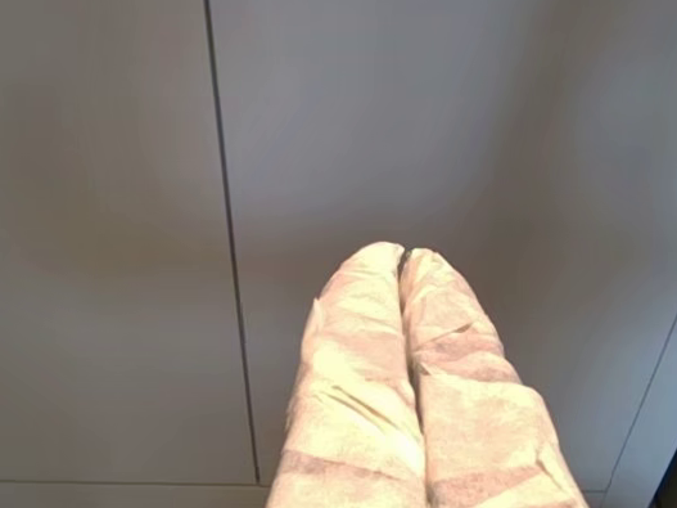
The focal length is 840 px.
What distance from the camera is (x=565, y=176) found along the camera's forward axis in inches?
30.05

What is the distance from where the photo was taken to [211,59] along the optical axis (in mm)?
677

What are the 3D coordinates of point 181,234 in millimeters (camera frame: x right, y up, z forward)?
(-148, 18, 792)

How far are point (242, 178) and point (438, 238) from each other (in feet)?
0.615

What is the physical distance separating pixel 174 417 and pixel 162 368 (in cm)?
8.7

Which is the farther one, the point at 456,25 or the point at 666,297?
the point at 666,297

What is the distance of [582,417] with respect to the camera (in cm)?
99.0

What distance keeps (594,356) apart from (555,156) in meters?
0.275

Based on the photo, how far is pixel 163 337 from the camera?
0.884m

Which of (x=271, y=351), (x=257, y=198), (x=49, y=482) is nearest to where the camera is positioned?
(x=257, y=198)

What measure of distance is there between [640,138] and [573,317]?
0.215m

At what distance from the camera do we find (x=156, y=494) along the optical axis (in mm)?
1079

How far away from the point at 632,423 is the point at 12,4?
2.580 ft

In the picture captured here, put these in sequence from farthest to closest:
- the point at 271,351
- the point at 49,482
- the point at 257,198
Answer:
the point at 49,482 → the point at 271,351 → the point at 257,198

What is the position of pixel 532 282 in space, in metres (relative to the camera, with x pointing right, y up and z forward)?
(0.188, -0.027, 0.847)

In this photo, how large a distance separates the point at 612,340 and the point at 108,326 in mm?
526

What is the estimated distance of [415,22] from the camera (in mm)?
662

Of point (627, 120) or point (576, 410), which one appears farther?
point (576, 410)

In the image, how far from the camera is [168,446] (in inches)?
39.90

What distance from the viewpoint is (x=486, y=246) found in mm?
814

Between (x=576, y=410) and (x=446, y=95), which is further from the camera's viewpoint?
(x=576, y=410)

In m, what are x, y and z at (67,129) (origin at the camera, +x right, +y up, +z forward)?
(-0.227, 0.103, 0.714)

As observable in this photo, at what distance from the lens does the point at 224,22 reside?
658 millimetres
